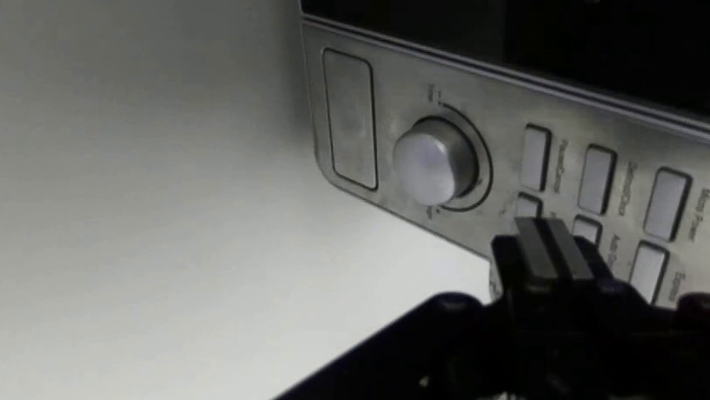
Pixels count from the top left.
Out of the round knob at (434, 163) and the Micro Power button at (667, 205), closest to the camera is the Micro Power button.
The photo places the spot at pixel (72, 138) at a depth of 0.226 m.
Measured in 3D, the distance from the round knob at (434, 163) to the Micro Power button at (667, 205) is 0.082 m.
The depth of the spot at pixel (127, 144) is 0.242 m.
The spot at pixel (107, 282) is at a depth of 0.257 m.
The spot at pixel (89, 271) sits 0.249 m from the camera.
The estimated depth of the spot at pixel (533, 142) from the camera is 0.201 m.
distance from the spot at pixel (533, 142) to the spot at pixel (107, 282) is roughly 0.168 m
